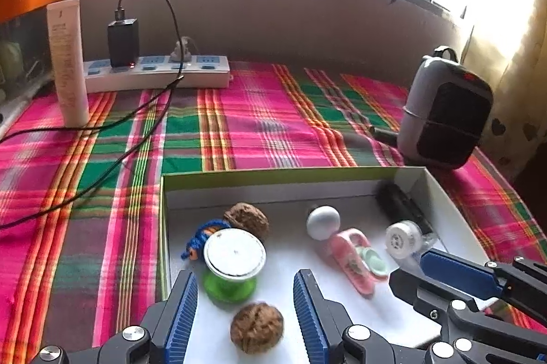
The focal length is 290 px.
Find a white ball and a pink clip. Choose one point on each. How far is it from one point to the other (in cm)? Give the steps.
White ball: pixel (323, 222), depth ~ 19.8 cm
Pink clip: pixel (355, 263), depth ~ 18.6 cm
Offset across the image ~ 3.5 cm
Depth offset = 19.8 - 18.6 = 1.2 cm
Total distance = sqrt(offset across the image**2 + depth offset**2) = sqrt(3.5**2 + 1.2**2) = 3.7 cm
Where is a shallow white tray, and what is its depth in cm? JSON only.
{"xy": [409, 178], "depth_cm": 24.8}
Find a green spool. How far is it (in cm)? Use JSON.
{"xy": [233, 263], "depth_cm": 15.3}
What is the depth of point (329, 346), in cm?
7.2
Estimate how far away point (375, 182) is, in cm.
24.2
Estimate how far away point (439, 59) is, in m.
0.234
